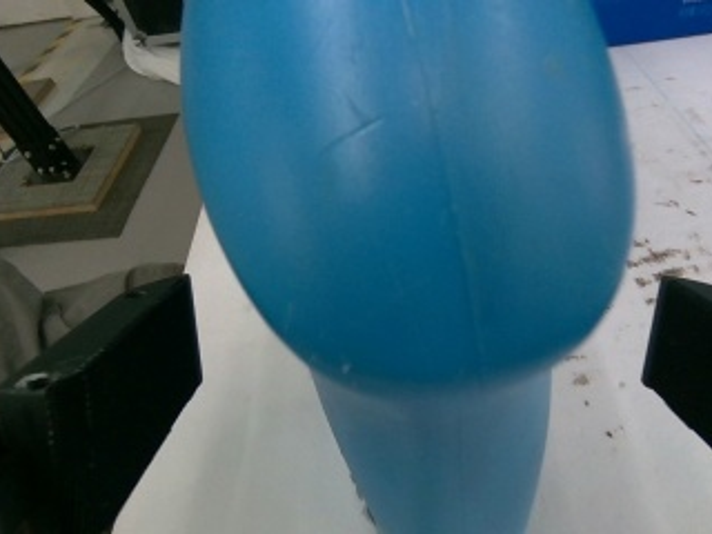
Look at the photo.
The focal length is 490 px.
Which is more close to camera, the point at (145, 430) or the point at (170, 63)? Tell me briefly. The point at (145, 430) is closer to the camera.
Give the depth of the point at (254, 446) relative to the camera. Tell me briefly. About 0.19 m.
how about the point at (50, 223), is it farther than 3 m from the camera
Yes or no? no
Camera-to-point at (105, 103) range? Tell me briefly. The point at (105, 103) sits about 1.86 m away.
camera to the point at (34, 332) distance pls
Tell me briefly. Around 0.35 m.
